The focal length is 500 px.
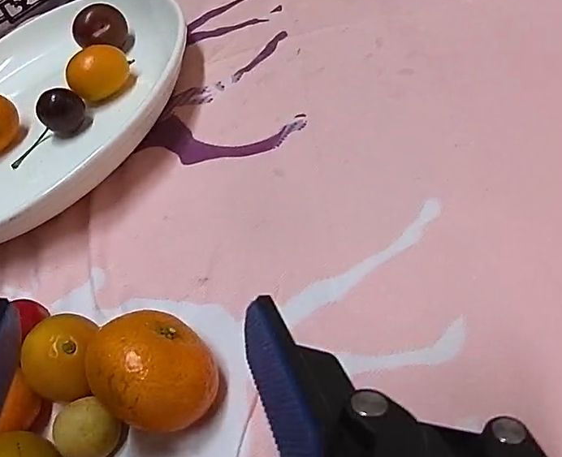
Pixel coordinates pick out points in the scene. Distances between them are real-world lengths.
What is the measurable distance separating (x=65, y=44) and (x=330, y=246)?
11.56 inches

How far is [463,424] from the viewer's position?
0.473 feet

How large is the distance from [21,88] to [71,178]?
7.63 inches

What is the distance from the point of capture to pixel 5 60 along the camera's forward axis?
14.18 inches

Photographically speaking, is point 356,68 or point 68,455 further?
point 356,68

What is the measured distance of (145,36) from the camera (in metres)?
0.320

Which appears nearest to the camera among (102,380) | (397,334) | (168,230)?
(102,380)

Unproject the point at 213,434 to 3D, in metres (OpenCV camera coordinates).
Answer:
(-0.020, 0.072, 0.164)

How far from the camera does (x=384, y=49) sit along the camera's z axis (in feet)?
0.851

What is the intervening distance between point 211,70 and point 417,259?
0.178m

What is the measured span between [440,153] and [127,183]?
15.8 centimetres

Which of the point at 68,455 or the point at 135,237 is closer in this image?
the point at 68,455

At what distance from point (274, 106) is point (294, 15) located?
89mm

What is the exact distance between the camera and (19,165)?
0.283 m

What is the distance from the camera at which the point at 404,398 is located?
15.5 cm

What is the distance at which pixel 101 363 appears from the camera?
0.149 meters

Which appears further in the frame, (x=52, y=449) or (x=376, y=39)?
(x=376, y=39)

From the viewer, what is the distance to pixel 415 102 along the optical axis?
0.757 feet

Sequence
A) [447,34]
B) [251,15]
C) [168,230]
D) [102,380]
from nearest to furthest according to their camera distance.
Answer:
1. [102,380]
2. [168,230]
3. [447,34]
4. [251,15]

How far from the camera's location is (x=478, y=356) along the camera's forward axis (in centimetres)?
15.6

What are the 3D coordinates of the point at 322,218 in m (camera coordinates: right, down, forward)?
(0.017, -0.004, 0.208)

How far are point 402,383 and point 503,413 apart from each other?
0.121 ft

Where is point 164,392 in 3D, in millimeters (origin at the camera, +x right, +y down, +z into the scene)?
(-34, 51, 146)
